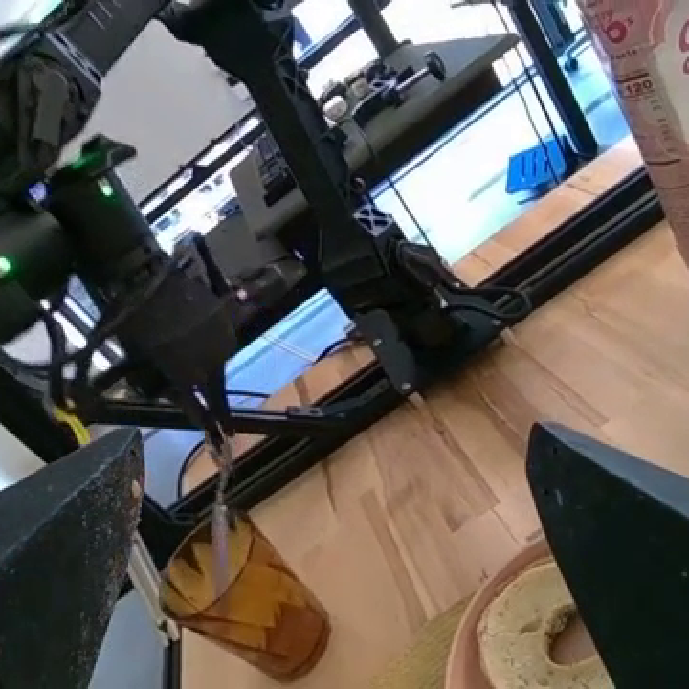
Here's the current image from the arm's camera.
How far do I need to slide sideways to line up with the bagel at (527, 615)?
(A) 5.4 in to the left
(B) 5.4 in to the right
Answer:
(B)
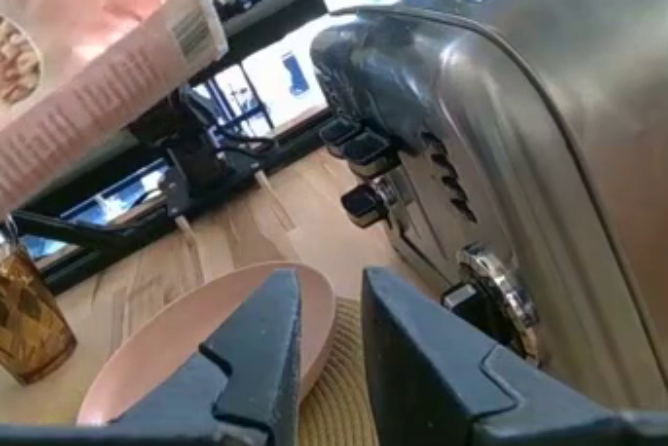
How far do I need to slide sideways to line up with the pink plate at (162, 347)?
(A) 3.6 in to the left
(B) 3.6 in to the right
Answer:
(A)
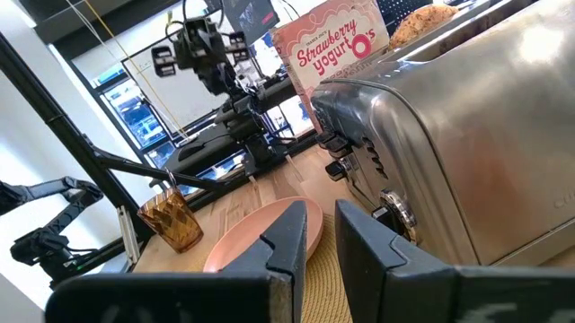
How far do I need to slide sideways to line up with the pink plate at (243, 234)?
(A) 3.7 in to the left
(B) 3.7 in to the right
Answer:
(A)
